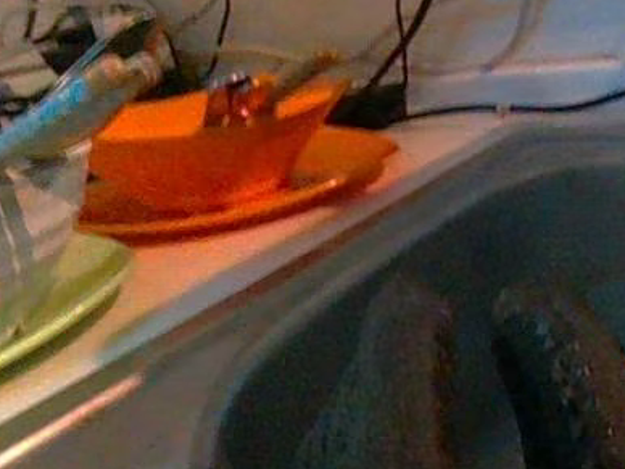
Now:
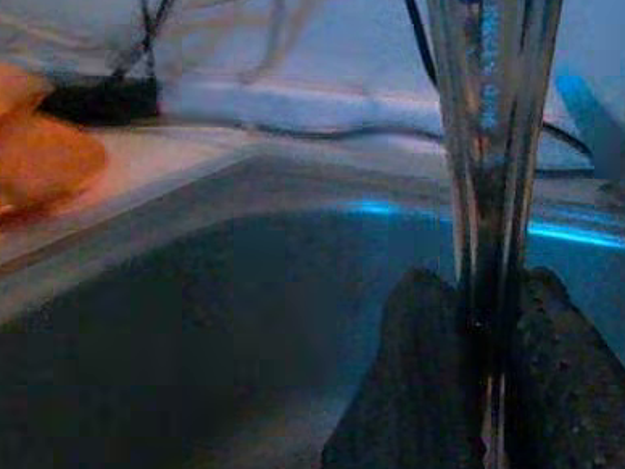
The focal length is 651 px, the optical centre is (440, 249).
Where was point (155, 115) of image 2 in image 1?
[404, 116]
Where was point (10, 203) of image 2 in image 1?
[335, 182]
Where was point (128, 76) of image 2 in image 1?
[382, 81]
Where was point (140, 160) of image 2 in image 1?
[415, 146]
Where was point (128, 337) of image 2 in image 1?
[453, 293]
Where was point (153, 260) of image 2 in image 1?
[466, 220]
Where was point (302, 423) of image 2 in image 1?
hidden
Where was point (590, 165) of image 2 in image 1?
out of view
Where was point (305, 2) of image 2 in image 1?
out of view
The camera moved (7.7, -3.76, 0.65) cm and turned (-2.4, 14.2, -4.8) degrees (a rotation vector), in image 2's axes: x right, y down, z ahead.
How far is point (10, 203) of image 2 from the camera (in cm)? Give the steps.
Same point in image 1: (335, 182)
Lens distortion: small
Without the rotation = (335, 182) rotated by (2.4, -14.2, 4.8) degrees = (166, 132)
Parallax in x = 166 - 10 = 156 px
Pixels from centre = 166 - 440 = -274 px
Depth = (focal length * move right - pixels from centre * move ahead) / parallax = (651 * 7.7 - (-274) * 0.65) / 156 = (5012.7 - (-178.1)) / 156 = 5190.8 / 156 = 33.3 cm
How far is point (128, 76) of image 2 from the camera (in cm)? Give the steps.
Same point in image 1: (382, 81)
Lens distortion: small
Without the rotation = (382, 81) rotated by (2.4, -14.2, 4.8) degrees = (227, 30)
Parallax in x = 227 - 128 = 99 px
Pixels from centre = 227 - 440 = -213 px
Depth = (focal length * move right - pixels from centre * move ahead) / parallax = (651 * 7.7 - (-213) * 0.65) / 99 = (5012.7 - (-138.45)) / 99 = 5151.15 / 99 = 52.0 cm
